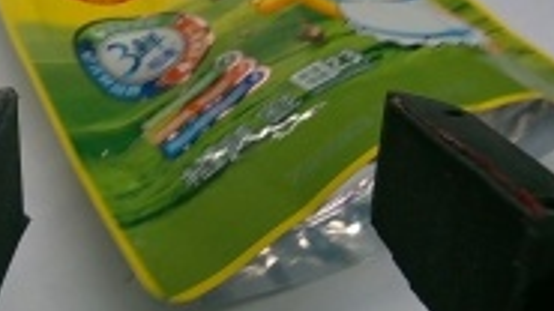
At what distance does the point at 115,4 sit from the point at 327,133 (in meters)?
0.092

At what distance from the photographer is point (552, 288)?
7.7 centimetres

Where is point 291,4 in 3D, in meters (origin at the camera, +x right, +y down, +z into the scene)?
(0.004, -0.043, 0.185)

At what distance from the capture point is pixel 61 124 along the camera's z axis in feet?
0.507

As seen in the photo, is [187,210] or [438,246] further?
[187,210]

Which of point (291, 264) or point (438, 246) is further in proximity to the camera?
point (291, 264)

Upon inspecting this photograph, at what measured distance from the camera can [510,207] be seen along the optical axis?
77 millimetres

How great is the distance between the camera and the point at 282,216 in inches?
5.48

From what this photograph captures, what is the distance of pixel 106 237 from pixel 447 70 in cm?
9.1

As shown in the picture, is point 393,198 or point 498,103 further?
point 498,103

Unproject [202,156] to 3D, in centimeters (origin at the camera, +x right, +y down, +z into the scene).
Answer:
(-1.7, 0.0, 15.1)

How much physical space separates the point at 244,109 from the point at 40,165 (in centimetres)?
5.9

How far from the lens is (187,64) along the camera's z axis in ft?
0.580

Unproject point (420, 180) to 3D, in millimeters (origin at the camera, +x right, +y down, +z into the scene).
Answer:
(19, 3, 93)

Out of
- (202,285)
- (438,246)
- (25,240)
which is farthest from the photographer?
(25,240)

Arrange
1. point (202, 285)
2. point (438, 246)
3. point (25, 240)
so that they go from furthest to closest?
point (25, 240) → point (202, 285) → point (438, 246)

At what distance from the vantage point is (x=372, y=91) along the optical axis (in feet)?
0.495

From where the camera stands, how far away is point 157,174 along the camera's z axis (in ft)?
0.493

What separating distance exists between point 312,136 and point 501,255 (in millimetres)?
71

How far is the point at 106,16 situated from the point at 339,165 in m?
0.095

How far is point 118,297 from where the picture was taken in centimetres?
15.3

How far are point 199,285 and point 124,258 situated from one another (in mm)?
33

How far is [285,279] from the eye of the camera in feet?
0.540
